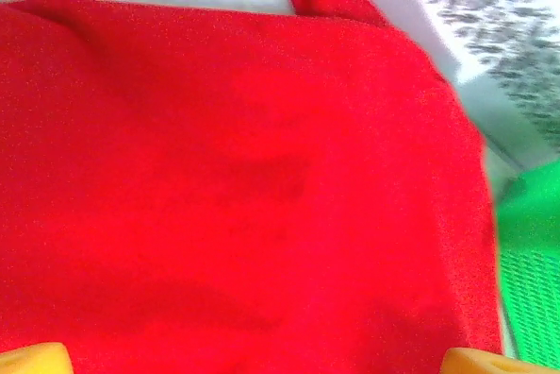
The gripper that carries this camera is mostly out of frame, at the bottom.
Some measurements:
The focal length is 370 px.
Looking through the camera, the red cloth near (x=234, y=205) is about 21.5 centimeters away.
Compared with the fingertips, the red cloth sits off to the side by 1.2 centimeters to the left.
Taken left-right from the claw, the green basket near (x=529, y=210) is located 30.5 centimeters to the right.
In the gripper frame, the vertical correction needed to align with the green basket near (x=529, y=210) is 8.7 centimeters down.
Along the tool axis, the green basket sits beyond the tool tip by 30.8 centimeters.
